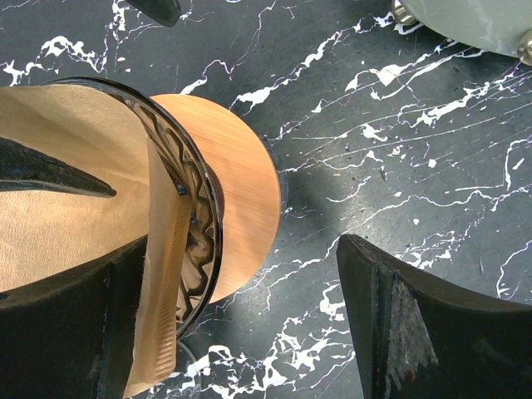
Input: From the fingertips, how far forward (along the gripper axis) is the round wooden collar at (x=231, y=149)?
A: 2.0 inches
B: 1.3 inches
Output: A: 2.0 inches
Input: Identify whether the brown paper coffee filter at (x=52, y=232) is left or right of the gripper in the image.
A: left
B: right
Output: A: left
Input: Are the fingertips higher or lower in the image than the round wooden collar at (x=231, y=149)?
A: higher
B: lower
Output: B: lower
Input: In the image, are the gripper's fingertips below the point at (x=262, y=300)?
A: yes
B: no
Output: B: no
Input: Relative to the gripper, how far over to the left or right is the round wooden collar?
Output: left 0.4 inches
